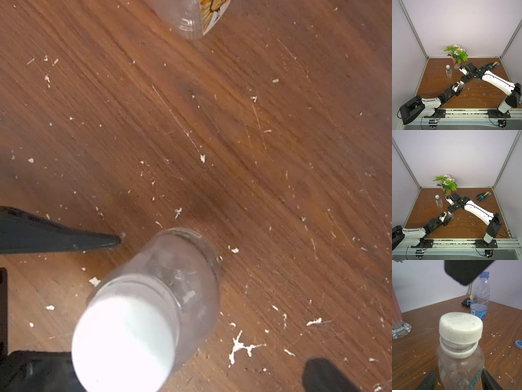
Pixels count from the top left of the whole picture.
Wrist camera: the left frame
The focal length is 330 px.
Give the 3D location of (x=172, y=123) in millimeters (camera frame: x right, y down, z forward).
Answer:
(-22, -62, 302)

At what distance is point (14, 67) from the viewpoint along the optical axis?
30.9cm

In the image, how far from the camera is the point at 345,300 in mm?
289

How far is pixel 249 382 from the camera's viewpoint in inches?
11.31

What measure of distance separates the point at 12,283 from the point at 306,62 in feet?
1.072

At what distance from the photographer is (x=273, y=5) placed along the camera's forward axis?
0.308 meters

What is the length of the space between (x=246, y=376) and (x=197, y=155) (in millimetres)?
181

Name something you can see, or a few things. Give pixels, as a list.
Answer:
- white cap (123, 354)

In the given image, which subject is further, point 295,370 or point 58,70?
point 58,70

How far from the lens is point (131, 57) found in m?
0.306

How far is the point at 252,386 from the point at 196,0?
0.293 m

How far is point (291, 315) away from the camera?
0.951ft

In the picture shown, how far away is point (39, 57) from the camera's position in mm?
309

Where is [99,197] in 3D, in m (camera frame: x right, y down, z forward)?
(-0.089, 0.001, 0.299)

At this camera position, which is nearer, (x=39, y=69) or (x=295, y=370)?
(x=295, y=370)

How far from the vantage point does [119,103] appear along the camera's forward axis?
0.998 feet

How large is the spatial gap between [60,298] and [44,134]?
14.3cm
